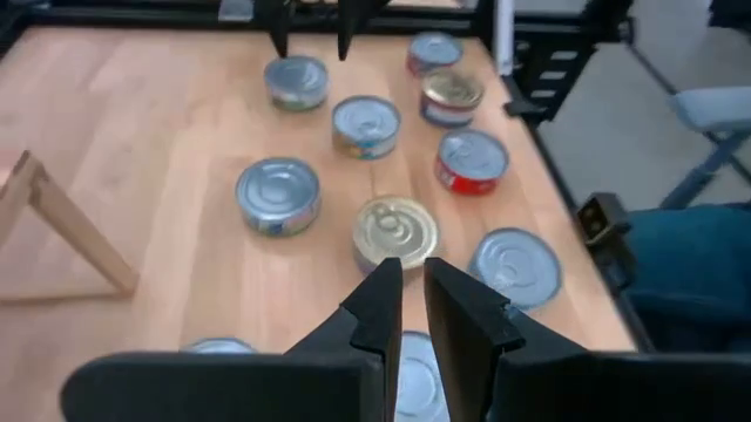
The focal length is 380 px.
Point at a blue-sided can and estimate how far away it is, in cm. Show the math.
Position in the image: (366, 117)
Edges: (333, 127), (399, 127)
Span in the image = 399 − 333 = 66 px
Actual span ≈ 8.1 cm
Distance from the camera = focal length × actual span ÷ span in the image = 380 × 8.1 ÷ 66 = 46.6 cm
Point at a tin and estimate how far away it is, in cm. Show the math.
Position in the image: (277, 188)
Edges: (236, 197), (319, 197)
Span in the image = 319 − 236 = 83 px
Actual span ≈ 8.3 cm
Distance from the camera = focal length × actual span ÷ span in the image = 380 × 8.3 ÷ 83 = 38.0 cm
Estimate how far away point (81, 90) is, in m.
0.495
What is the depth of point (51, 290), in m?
0.332
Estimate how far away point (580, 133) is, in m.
1.919
